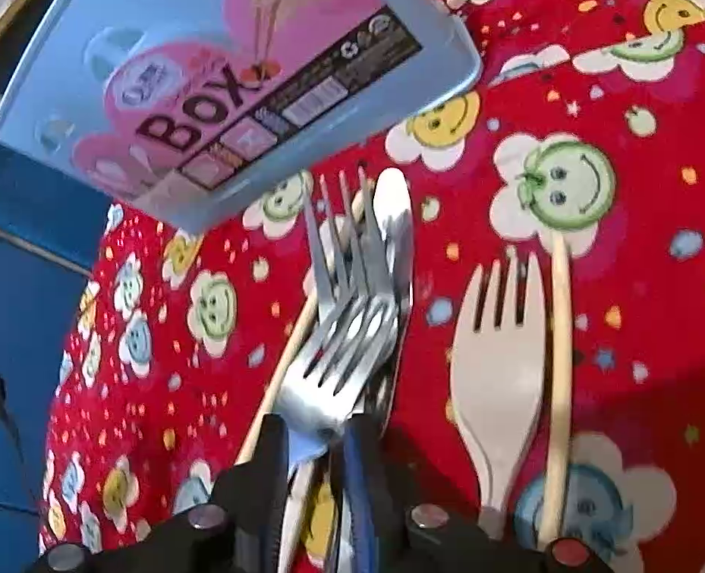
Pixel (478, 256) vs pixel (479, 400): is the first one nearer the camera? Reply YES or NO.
NO
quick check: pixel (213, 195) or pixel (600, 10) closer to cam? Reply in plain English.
Pixel (600, 10) sits closer.
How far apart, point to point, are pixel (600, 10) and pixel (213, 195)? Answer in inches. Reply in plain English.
Looks like 7.8 inches.
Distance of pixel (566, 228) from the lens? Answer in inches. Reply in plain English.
Roughly 4.6 inches from the viewpoint.
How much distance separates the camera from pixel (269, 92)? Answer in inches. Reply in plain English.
The camera is 6.7 inches from pixel (269, 92).
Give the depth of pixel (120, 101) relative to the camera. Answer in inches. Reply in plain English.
It's roughly 6.3 inches from the lens.
